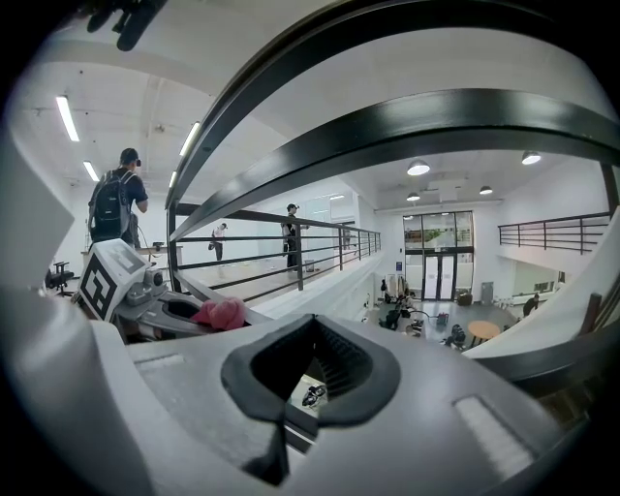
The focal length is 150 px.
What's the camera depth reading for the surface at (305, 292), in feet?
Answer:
~5.5 ft
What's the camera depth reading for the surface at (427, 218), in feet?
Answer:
~18.8 ft
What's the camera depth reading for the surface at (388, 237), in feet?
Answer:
~21.4 ft
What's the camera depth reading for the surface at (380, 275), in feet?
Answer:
~22.0 ft
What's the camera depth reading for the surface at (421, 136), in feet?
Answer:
~0.4 ft
